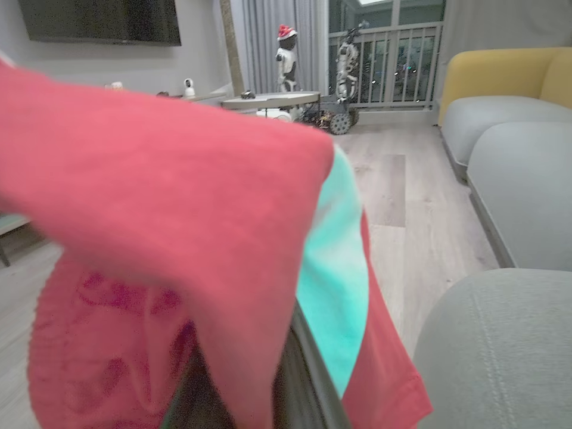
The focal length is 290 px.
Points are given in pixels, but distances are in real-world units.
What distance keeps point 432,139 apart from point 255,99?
1518mm

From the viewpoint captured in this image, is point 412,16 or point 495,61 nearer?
point 495,61

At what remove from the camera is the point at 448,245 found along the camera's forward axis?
3.793 ft

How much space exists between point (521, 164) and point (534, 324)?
2.687 feet

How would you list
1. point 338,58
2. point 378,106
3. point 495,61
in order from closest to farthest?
1. point 495,61
2. point 338,58
3. point 378,106

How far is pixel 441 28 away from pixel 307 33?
1371 mm

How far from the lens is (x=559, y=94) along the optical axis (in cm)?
195.3

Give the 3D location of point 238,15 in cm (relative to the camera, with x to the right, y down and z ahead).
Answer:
(-48.9, -207.0, 302.5)

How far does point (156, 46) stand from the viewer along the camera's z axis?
212.3 cm

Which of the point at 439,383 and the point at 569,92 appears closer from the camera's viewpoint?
the point at 439,383

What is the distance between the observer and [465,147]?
5.354 ft

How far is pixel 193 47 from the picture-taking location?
253.2 cm

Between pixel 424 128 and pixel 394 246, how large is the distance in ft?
7.646

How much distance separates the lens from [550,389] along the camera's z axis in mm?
282

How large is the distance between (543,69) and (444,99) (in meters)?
0.641

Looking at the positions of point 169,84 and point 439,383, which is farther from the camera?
point 169,84

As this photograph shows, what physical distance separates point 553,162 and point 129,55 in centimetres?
233.2

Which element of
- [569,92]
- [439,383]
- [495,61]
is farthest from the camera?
[495,61]

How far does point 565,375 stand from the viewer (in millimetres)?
290

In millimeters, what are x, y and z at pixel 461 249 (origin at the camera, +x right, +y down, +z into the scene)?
(624, 127, 1130)

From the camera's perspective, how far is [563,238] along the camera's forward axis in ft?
2.187

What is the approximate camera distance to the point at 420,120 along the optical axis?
10.936 ft

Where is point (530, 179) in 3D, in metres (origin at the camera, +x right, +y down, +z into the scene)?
(0.684, -0.100, 0.894)
